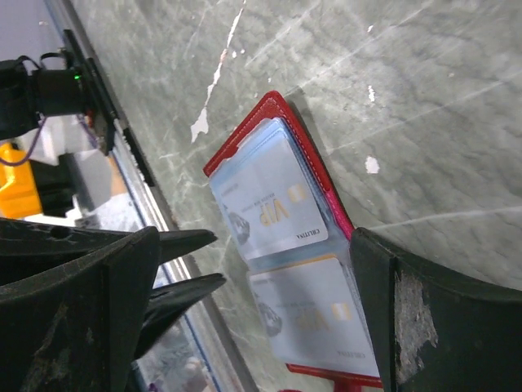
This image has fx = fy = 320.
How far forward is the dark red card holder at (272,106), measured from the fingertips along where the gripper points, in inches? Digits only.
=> 2.1
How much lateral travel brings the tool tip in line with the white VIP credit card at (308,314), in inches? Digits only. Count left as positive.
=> -1.0
